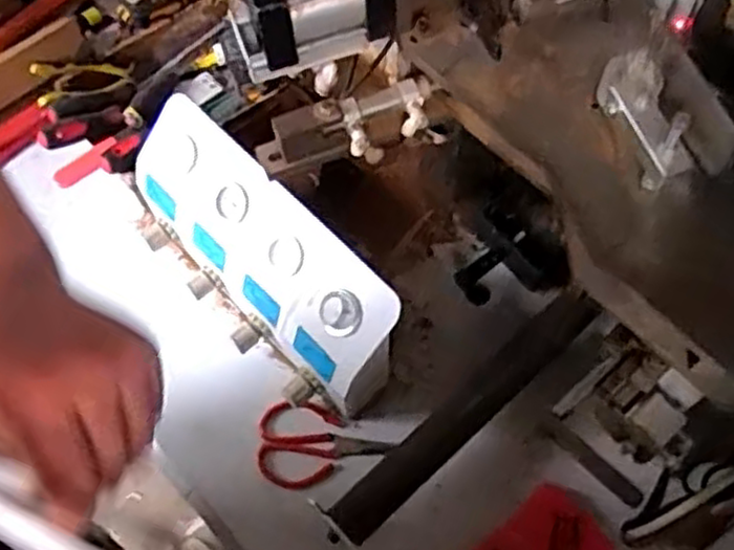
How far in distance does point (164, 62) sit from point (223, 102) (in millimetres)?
124

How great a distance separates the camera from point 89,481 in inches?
13.75

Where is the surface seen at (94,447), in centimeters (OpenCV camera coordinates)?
(-12.7, 8.1, 35.3)

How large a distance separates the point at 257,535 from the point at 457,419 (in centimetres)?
25.1

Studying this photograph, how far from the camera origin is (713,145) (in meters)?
0.599

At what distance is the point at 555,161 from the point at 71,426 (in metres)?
0.435

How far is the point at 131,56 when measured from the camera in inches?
41.35

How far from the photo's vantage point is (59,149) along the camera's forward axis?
94.9 centimetres

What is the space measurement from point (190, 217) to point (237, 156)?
0.095 metres

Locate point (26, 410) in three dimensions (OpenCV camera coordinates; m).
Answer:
(-0.156, 0.062, 0.346)

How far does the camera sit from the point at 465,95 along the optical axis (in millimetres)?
664

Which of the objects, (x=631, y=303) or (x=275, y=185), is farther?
(x=275, y=185)

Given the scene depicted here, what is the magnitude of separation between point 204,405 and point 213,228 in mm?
209

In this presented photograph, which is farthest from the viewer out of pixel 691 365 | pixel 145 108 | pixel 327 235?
pixel 145 108

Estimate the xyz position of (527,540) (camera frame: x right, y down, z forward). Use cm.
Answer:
(17.1, 28.2, 79.8)

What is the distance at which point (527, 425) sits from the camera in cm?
82.2

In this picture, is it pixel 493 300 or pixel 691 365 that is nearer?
pixel 691 365

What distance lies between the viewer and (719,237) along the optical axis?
23.00 inches

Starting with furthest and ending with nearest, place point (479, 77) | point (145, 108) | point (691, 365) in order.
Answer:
point (145, 108), point (479, 77), point (691, 365)

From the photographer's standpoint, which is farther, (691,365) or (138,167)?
(138,167)

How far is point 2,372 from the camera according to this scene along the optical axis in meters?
0.354

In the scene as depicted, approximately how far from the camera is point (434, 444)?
32.90 inches

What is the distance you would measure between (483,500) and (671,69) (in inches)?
18.56
